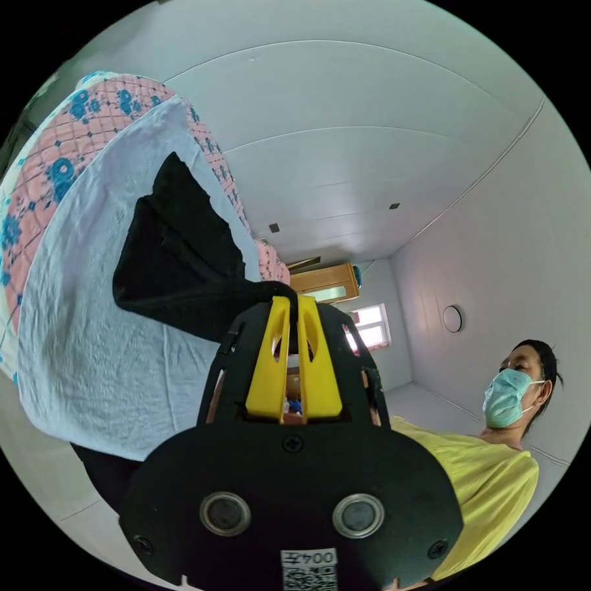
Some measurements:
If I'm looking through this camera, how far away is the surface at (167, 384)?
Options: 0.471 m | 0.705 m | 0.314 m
0.314 m

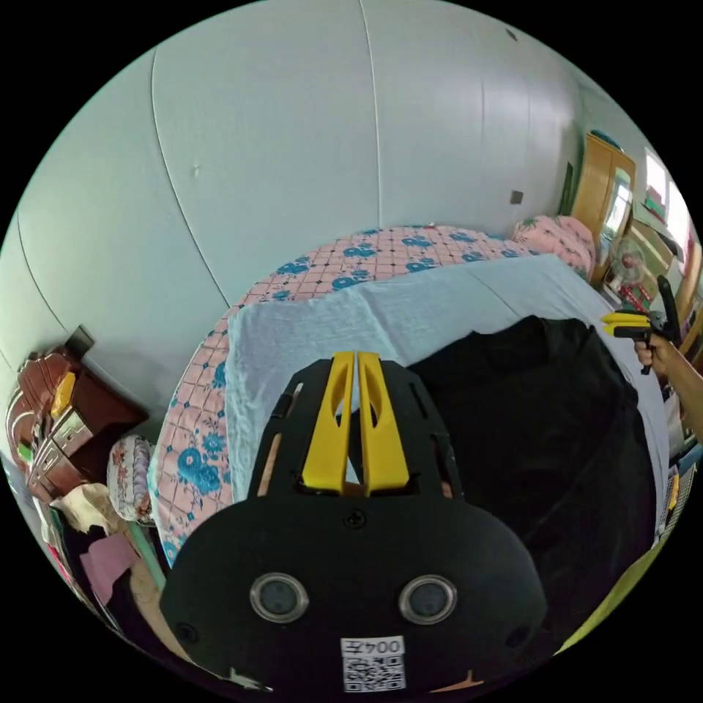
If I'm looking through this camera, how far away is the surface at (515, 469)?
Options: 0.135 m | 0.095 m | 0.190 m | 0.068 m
0.190 m

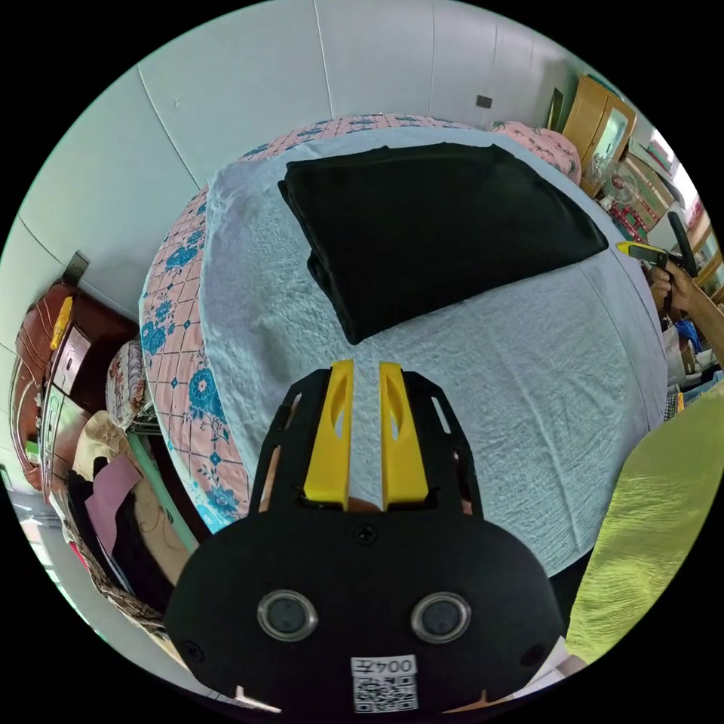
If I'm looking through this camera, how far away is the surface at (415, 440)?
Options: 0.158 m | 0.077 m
0.077 m

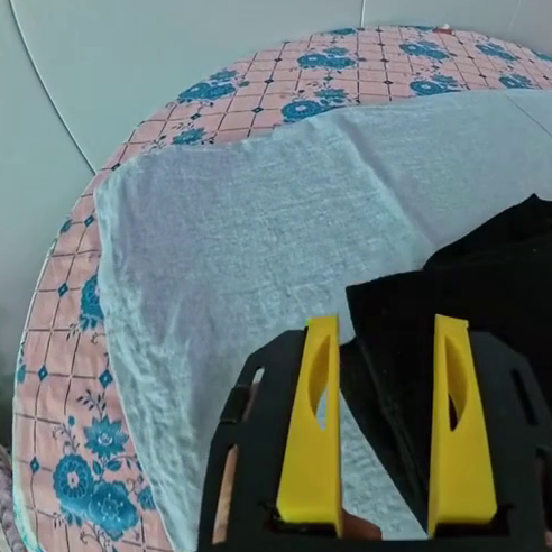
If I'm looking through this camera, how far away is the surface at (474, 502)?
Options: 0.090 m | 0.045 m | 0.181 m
0.045 m

